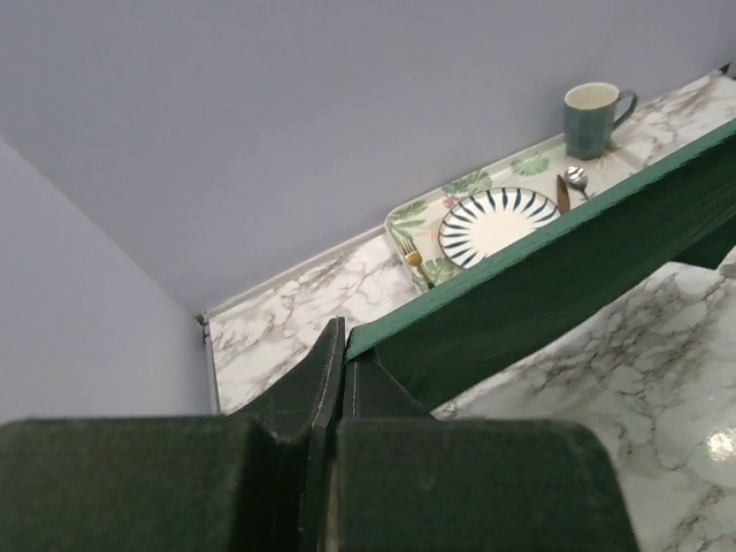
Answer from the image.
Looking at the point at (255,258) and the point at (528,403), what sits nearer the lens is the point at (528,403).
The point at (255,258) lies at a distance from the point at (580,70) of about 0.68 metres.
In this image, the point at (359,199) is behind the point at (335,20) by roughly 0.22 metres.
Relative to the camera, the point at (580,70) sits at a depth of 0.80 metres.
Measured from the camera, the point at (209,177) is 0.71 metres away.
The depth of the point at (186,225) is 0.75 metres.
